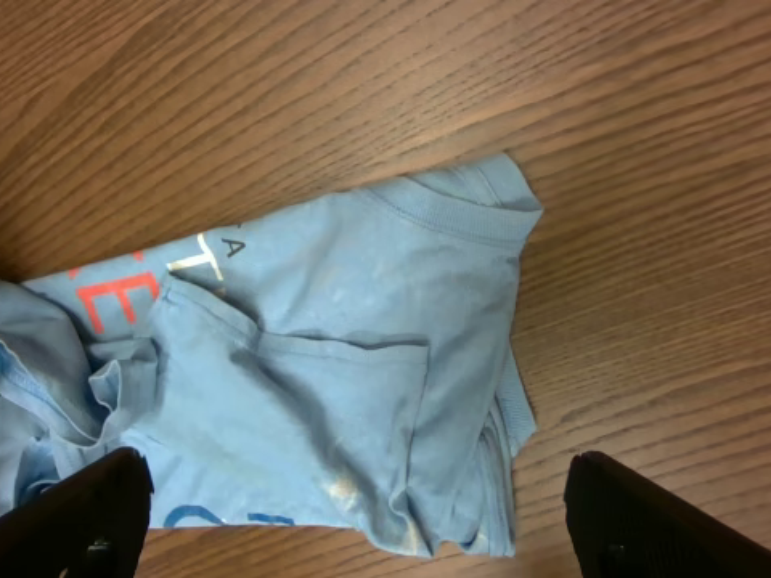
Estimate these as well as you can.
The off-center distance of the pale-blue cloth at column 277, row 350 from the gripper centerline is 5 centimetres to the left.
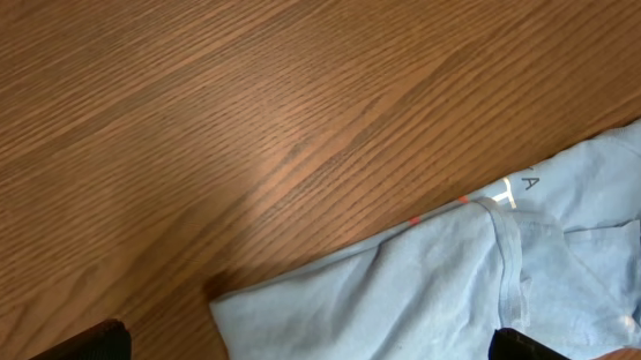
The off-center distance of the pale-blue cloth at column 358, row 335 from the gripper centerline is 4 centimetres to the right.
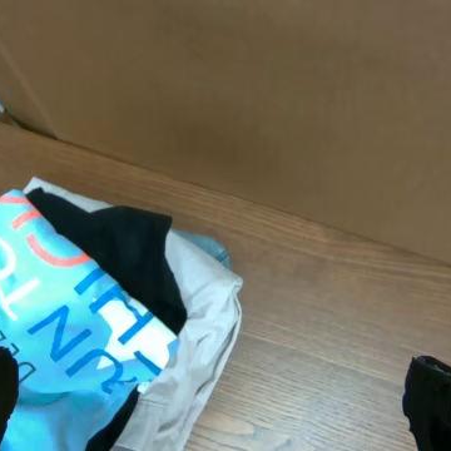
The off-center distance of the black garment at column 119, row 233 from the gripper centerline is 9 centimetres to the left.
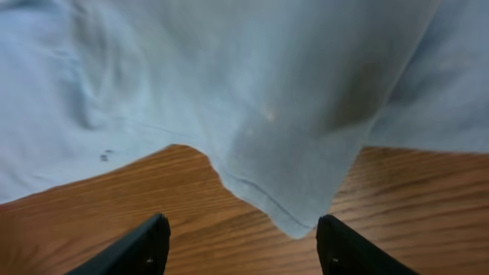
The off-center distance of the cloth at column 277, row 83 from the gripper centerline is 2 centimetres to the right.
